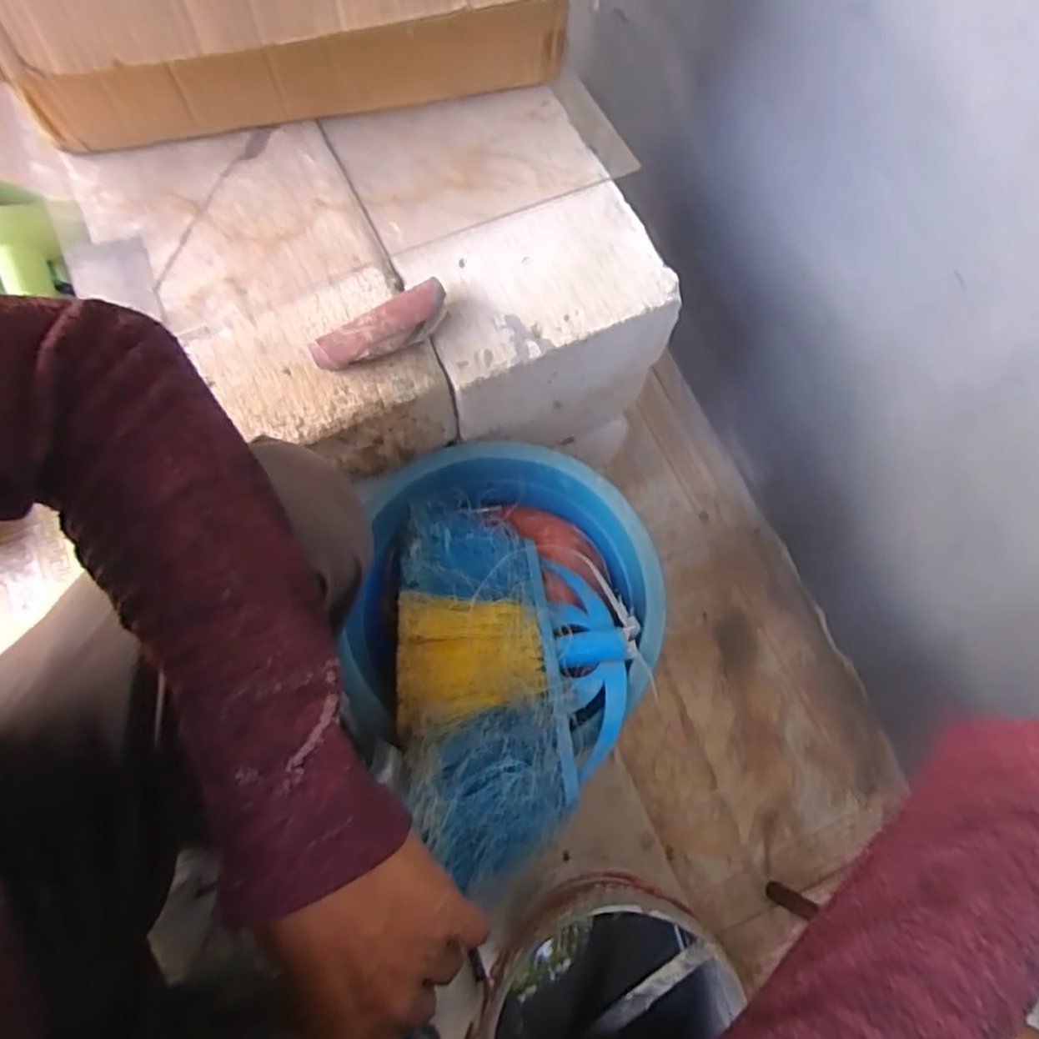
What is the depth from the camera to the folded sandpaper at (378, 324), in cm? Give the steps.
Edges: (314, 361), (445, 295)
Real size parallel to the image plane ≈ 10.7 cm
Size in the image = √((445 - 314)² + (361 - 295)²) = 147 px
Focal length ≈ 660 px
Depth = focal length · real size / size in the image = 660 · 10.7 / 147 = 48.0 cm
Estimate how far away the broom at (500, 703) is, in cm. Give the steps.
Edges: (450, 506), (482, 900)
Real size parallel to the image plane ≈ 29.0 cm
Size in the image = √((482 - 450)² + (900 - 506)²) = 395 px
Depth = focal length · real size / size in the image = 660 · 29.0 / 395 = 48.5 cm
